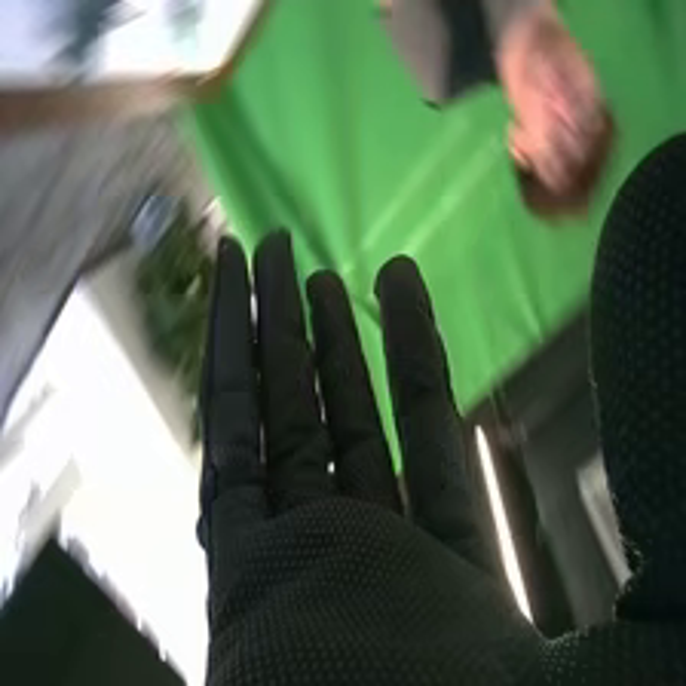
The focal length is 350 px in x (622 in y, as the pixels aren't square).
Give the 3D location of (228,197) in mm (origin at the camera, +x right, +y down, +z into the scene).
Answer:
(-500, -341, 1461)

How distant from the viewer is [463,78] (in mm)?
810

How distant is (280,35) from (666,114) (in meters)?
1.457

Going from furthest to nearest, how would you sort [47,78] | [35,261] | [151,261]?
1. [151,261]
2. [35,261]
3. [47,78]

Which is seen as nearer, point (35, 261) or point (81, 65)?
point (81, 65)

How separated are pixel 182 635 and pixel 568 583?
3.293 m

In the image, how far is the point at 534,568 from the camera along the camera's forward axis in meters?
1.806

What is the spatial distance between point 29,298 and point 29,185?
0.717 meters

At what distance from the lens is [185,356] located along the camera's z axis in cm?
303.5

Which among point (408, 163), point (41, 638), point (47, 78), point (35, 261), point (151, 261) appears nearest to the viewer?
point (47, 78)

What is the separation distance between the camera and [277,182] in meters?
1.483

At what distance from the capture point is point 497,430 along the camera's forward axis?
2.415m

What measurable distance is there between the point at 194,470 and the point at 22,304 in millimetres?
1333

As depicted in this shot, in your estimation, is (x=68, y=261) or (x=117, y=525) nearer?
(x=68, y=261)

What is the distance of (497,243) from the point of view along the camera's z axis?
1390mm

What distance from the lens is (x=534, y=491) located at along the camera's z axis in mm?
2010

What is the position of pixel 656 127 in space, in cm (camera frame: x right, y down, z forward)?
(115.9, -44.9, 128.2)

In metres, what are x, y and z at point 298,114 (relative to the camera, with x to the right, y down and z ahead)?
(-0.195, -0.517, 1.407)

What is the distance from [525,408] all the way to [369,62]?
175.0 centimetres

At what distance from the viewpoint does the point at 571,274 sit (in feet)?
4.532

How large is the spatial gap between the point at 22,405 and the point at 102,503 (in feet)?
2.493

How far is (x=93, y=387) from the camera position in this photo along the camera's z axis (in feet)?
9.231

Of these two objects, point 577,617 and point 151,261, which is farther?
point 151,261
